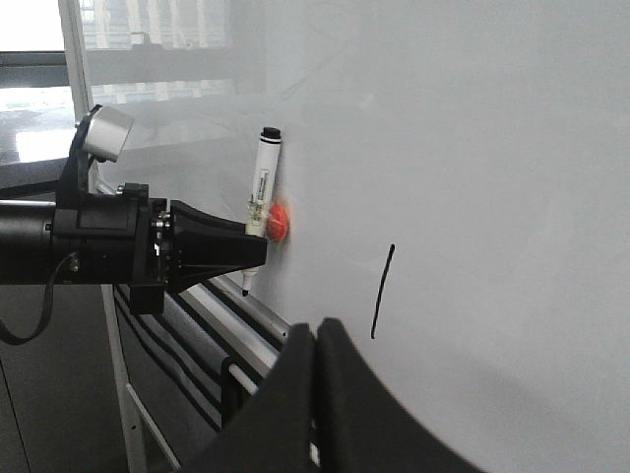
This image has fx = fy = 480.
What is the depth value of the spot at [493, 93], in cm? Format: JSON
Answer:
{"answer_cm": 21.3}
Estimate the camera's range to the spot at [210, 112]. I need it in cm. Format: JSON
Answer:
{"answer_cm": 42.6}
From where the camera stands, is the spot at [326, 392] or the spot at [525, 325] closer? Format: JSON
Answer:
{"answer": "spot at [326, 392]"}
